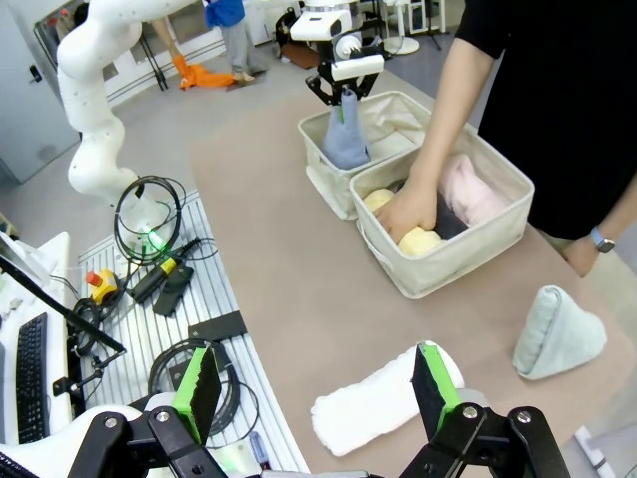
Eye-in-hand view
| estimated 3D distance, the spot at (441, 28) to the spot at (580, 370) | 3.768 m |
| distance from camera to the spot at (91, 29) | 0.538 m |
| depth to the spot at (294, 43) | 3.336 m |
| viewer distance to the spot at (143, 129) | 3.043 m |
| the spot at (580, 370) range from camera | 0.472 m |
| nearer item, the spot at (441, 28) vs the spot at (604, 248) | the spot at (604, 248) |
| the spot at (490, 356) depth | 0.532 m |
